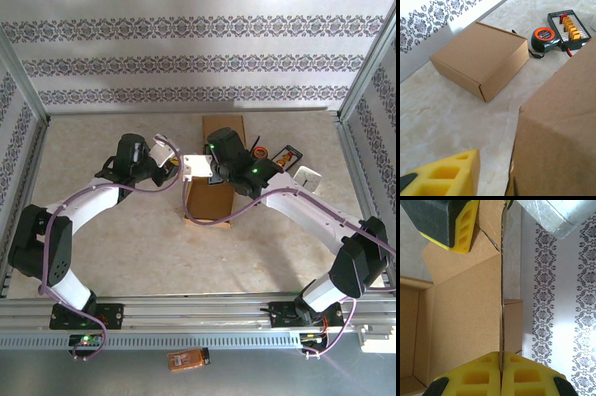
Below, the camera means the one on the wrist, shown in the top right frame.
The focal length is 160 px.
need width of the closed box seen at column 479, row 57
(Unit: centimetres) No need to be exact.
approximately 16 centimetres
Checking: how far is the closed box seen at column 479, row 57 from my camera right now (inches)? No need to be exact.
approximately 13 inches
